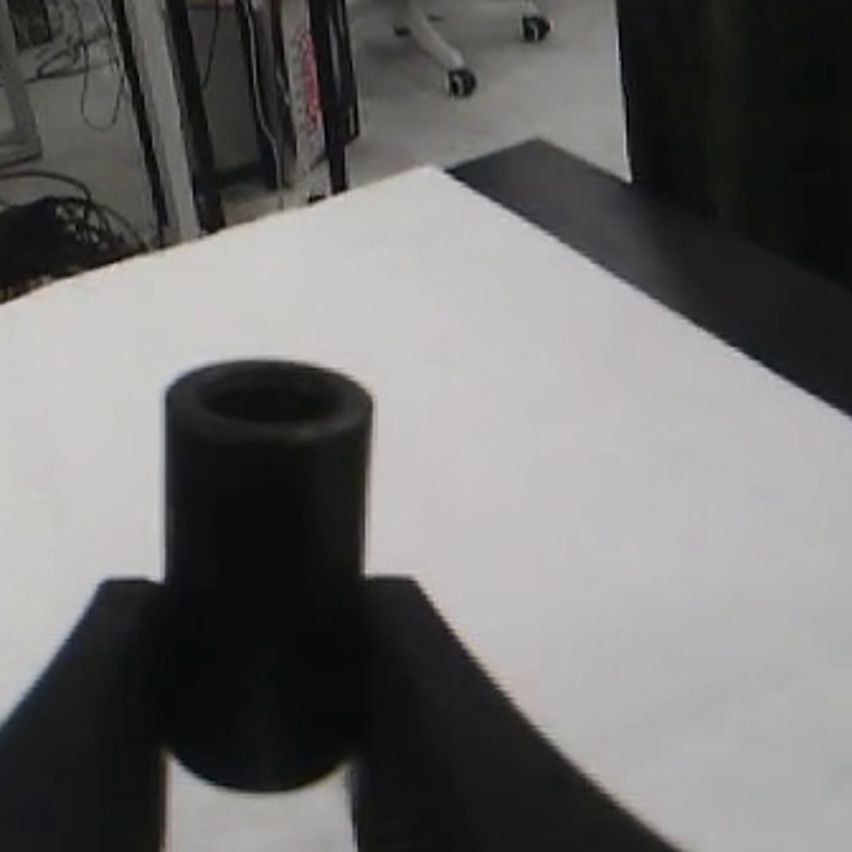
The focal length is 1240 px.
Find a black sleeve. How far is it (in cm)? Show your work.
Position in the image: (267, 513)
Opposite edges: (263, 792), (270, 361)
Apparent size = √((270 − 263)² + (792 − 361)²) = 431 px
Real size ≈ 3.8 cm
Depth = focal length × real size / apparent size = 1240 × 3.8 / 431 = 10.9 cm
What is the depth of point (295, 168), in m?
2.524
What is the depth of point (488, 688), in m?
0.096
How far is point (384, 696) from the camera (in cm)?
9.8
